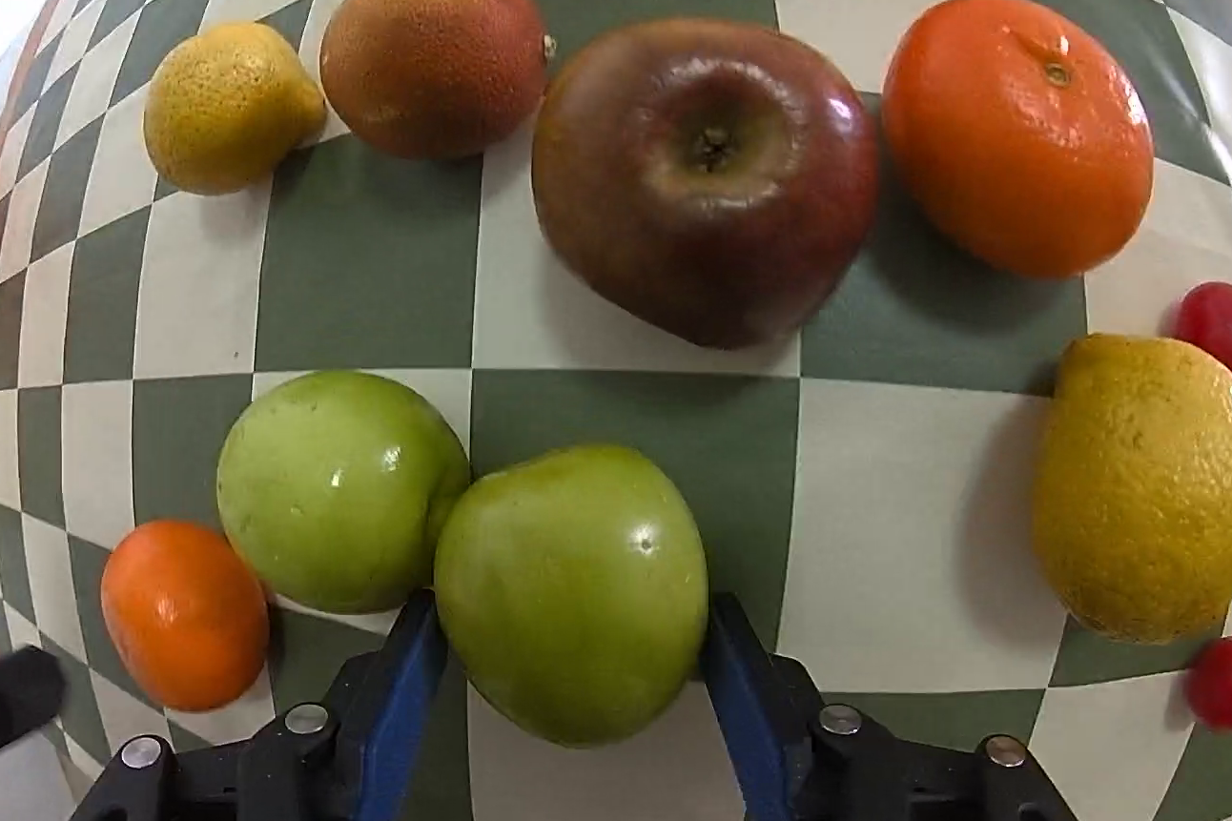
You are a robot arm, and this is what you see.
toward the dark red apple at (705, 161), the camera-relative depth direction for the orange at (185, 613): closer
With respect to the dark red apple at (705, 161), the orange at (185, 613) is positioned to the left in the frame.
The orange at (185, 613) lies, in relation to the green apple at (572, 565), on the left side of it in the image.
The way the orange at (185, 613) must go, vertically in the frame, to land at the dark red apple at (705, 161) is up.
